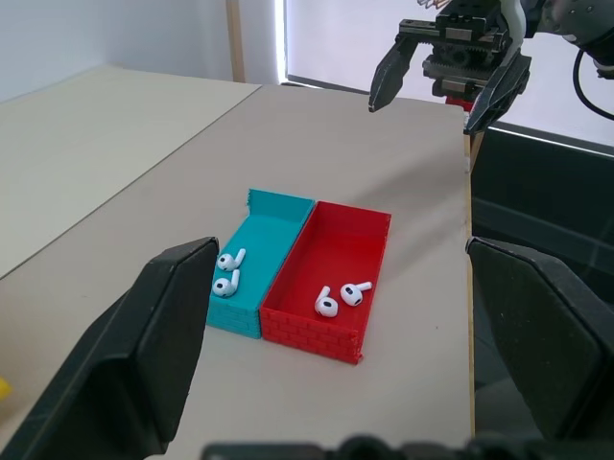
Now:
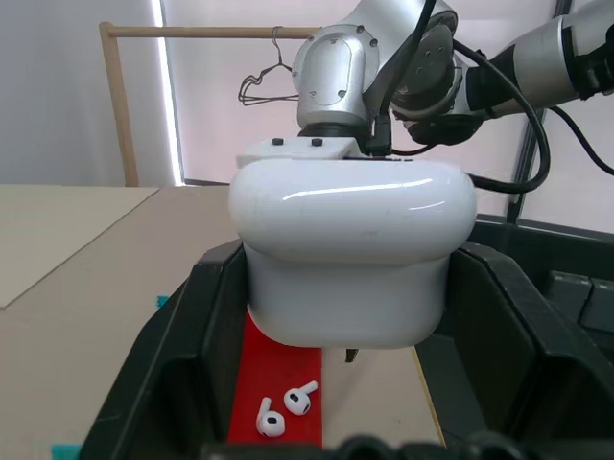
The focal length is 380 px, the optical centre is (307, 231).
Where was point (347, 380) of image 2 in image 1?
[399, 287]
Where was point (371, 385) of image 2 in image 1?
[419, 295]
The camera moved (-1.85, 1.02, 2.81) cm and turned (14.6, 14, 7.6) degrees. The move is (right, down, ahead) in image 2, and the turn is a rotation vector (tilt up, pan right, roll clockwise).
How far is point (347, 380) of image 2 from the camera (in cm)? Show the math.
In image 1: (399, 287)
Lens distortion: small
With the camera's turn undone = (399, 287) rotated by (-14.6, -14, -7.6) degrees = (321, 381)
Disparity in x = 321 - 347 = -26 px
Pixels from centre = 321 - 307 = 14 px
Depth = (focal length * move right - pixels from centre * move ahead) / disparity = (380 * (-1.85) - 14 * 2.81) / (-26) = (-703 - 39.34) / (-26) = -742.34 / (-26) = 28.6 cm
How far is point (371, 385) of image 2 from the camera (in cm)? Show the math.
In image 1: (419, 295)
Lens distortion: small
With the camera's turn undone = (419, 295) rotated by (-14.6, -14, -7.6) degrees = (342, 386)
Disparity in x = 342 - 371 = -29 px
Pixels from centre = 342 - 307 = 35 px
Depth = (focal length * move right - pixels from centre * move ahead) / disparity = (380 * (-1.85) - 35 * 2.81) / (-29) = (-703 - 98.35) / (-29) = -801.35 / (-29) = 27.6 cm
